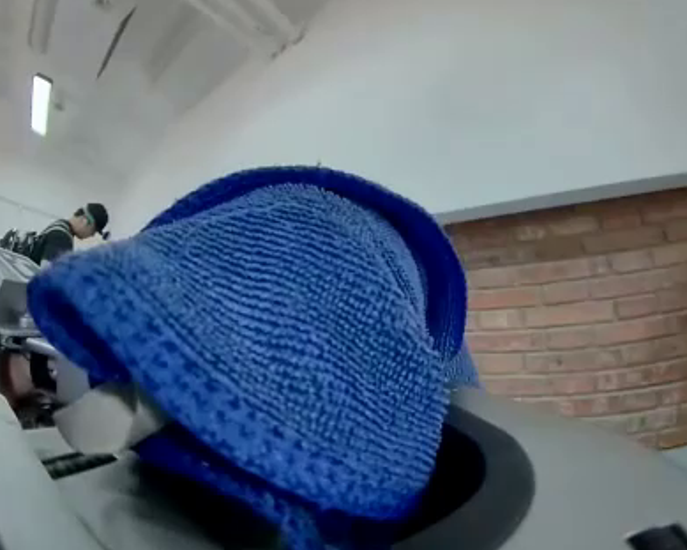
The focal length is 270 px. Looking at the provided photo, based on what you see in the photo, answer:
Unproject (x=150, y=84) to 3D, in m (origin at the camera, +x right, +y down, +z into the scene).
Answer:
(-1.887, -1.734, 1.865)

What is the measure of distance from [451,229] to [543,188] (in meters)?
0.295

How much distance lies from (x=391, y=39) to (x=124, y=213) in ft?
11.991

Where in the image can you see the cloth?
(276, 336)

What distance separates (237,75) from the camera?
5.839 ft

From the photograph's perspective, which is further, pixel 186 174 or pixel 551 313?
pixel 186 174

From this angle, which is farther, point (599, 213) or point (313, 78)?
point (313, 78)

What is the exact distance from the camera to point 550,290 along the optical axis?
574 mm

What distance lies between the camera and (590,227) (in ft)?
1.713

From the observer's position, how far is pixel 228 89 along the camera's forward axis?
1.793 metres

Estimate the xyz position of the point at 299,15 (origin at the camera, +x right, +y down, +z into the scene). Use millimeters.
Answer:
(-353, -1795, 1351)

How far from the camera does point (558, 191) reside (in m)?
0.482

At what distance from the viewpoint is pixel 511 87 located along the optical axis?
1.847 ft

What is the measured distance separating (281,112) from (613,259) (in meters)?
1.478

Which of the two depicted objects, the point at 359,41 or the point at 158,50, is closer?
the point at 359,41

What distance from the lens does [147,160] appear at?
2.755m

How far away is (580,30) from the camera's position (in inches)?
16.83

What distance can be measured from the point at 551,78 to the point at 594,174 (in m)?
0.326
